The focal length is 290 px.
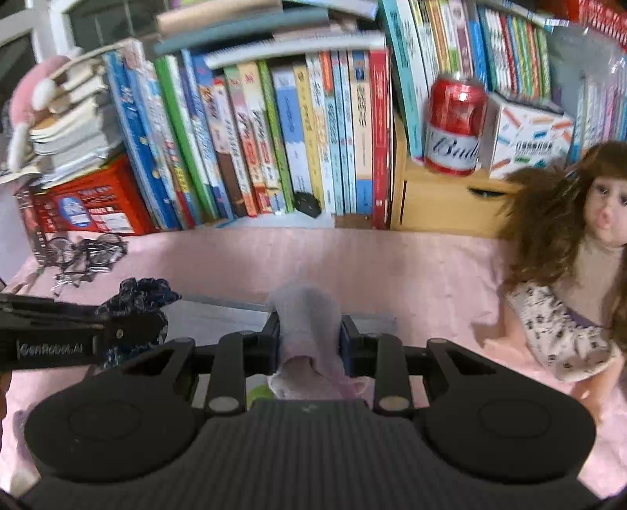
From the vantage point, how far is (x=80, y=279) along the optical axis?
36.7 centimetres

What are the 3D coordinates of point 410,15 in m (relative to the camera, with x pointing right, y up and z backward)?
(0.114, 0.263, -0.237)

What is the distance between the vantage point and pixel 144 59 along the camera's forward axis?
0.257 meters

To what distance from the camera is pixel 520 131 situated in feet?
0.829

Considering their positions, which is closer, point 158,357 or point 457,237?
point 158,357

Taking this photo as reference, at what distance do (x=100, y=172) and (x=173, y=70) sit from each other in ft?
0.596

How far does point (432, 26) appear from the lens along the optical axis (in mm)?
244

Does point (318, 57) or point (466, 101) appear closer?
point (466, 101)

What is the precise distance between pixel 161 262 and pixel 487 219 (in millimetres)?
452

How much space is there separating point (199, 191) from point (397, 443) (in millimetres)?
430

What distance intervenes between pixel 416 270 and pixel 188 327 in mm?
265

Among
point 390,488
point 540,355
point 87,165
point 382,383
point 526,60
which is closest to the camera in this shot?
point 390,488

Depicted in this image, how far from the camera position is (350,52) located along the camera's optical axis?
0.868 feet

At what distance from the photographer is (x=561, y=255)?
200 mm

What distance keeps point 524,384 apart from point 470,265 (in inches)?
11.92

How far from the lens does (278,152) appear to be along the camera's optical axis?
0.371m

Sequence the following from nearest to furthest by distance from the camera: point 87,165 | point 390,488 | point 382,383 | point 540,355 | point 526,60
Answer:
point 390,488 → point 382,383 → point 540,355 → point 526,60 → point 87,165

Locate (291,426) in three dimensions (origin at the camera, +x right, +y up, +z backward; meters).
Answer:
(-0.004, -0.034, -0.049)

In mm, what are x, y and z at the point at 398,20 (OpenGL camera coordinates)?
(96, 248, -234)

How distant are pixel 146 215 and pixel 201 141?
162 millimetres

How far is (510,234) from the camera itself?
334 mm

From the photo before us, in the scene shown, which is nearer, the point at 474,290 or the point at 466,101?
the point at 466,101

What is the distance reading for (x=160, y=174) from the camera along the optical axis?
37.1 centimetres
